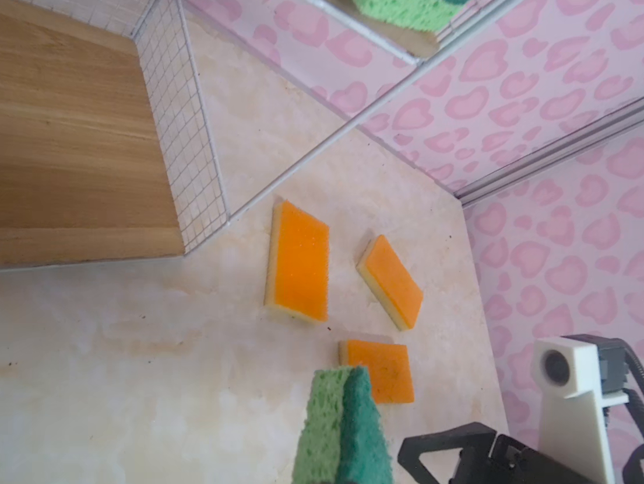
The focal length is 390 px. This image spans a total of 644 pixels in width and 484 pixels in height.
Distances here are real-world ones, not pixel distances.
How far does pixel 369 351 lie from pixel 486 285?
1.672 feet

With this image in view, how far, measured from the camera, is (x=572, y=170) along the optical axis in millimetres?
779

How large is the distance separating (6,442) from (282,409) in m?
0.206

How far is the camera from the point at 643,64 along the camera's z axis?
63.4cm

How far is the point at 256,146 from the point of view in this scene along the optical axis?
1.521ft

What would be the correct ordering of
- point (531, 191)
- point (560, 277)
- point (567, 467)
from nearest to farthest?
point (567, 467), point (560, 277), point (531, 191)

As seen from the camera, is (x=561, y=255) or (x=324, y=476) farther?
(x=561, y=255)

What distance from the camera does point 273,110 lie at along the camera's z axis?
1.669 ft

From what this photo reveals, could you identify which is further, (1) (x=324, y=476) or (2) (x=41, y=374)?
(2) (x=41, y=374)

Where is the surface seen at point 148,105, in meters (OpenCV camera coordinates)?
(-0.152, -0.110, 0.361)

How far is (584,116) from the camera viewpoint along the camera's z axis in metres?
0.728

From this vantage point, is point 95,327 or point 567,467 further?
point 95,327

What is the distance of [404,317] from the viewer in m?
0.530

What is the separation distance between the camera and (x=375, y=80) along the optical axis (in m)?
0.619

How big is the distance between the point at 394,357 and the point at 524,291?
458 mm

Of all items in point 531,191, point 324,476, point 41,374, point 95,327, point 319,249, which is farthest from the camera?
point 531,191

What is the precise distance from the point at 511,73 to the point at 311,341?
0.511 metres

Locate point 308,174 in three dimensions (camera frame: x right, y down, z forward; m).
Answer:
(-0.017, -0.078, 0.515)

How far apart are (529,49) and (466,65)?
9.0 cm

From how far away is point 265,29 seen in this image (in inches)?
21.00

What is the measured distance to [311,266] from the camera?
0.429 metres

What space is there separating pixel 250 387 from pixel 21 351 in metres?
0.170

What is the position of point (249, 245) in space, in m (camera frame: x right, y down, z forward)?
(-0.074, 0.005, 0.405)
